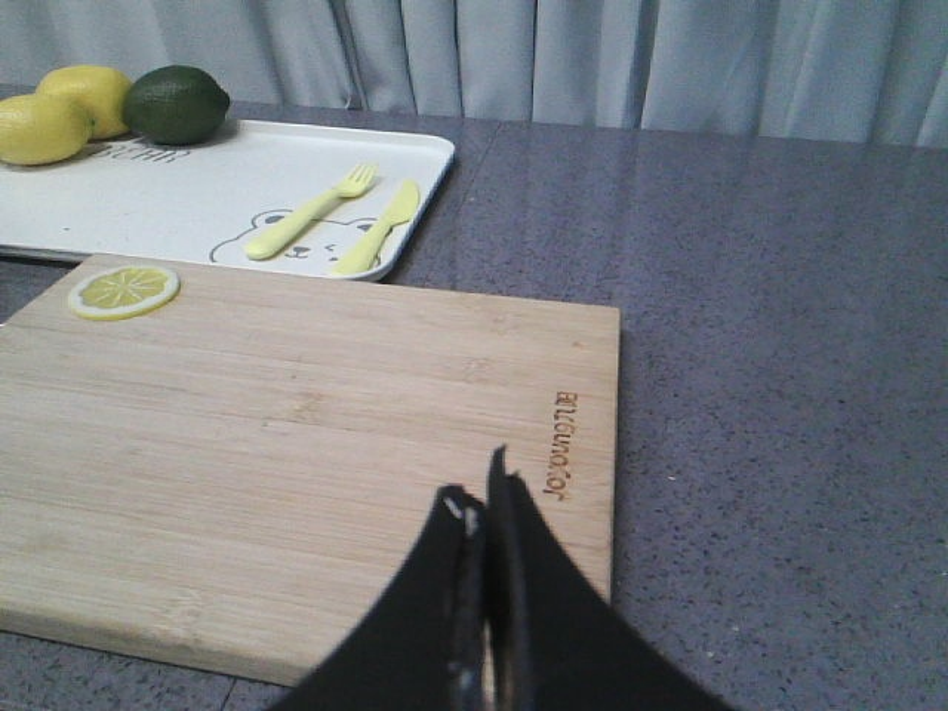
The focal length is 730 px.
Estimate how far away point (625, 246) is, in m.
0.521
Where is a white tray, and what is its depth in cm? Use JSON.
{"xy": [134, 199], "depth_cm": 56.0}
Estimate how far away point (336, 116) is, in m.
0.753
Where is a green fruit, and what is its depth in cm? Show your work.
Position in the image: (175, 104)
Opposite edges: (176, 65), (176, 144)
Size in pixels = 144 - 65 = 79 px
Physical size ≈ 6.5 cm
Distance = focal length · physical size / size in pixels = 730 · 6.5 / 79 = 60.1 cm
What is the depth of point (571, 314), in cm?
41.0
